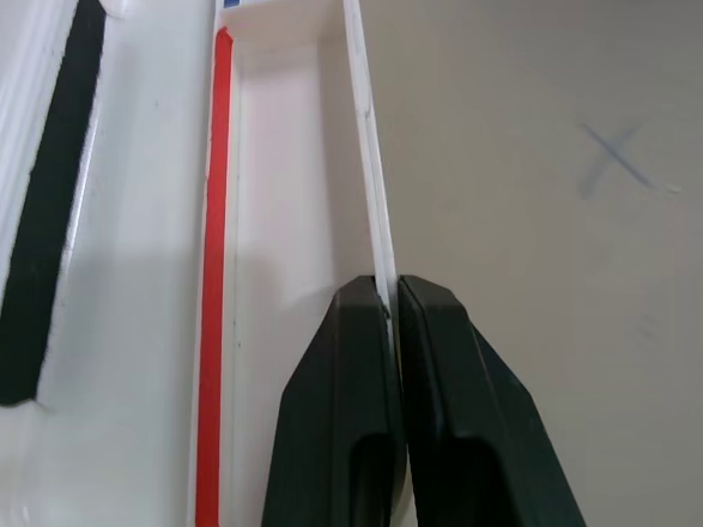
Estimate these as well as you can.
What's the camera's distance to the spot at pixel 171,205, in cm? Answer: 12.6 cm
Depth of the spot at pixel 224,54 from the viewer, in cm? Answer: 13.9 cm
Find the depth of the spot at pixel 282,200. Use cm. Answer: 12.4 cm
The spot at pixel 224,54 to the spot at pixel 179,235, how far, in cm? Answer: 5.8 cm
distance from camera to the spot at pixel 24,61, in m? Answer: 0.119 m
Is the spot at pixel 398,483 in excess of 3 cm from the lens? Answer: yes
